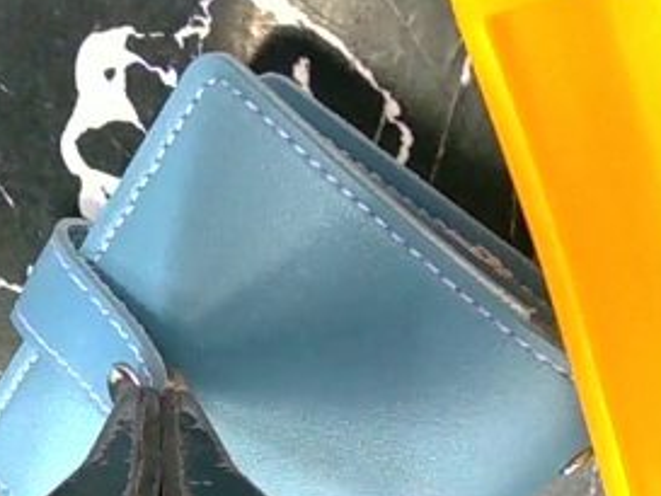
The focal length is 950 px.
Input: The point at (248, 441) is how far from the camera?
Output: Approximately 14.6 cm.
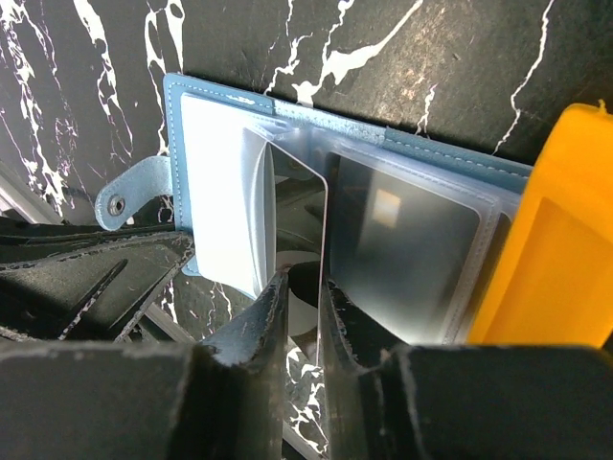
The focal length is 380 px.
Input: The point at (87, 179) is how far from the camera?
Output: Approximately 25.2 cm.
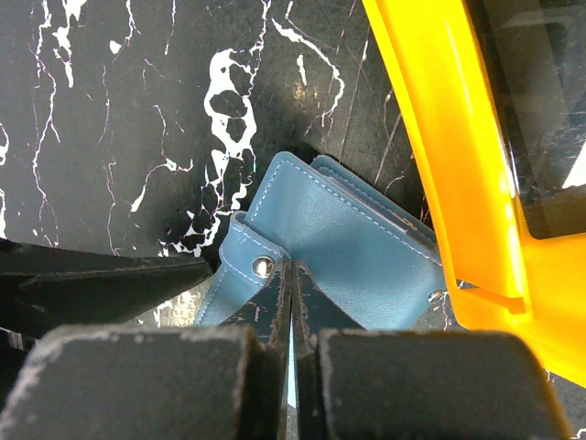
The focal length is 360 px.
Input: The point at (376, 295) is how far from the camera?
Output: Approximately 13.9 cm.
